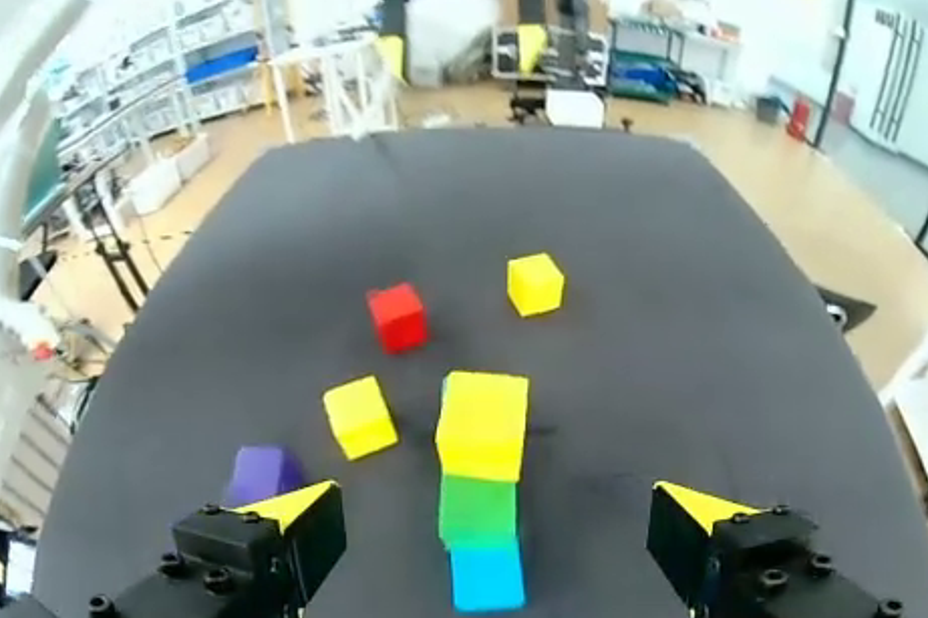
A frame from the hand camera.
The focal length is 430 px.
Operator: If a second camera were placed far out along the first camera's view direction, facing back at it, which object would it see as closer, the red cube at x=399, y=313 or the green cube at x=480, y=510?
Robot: the red cube
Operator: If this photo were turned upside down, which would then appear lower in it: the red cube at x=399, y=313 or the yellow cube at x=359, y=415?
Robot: the red cube
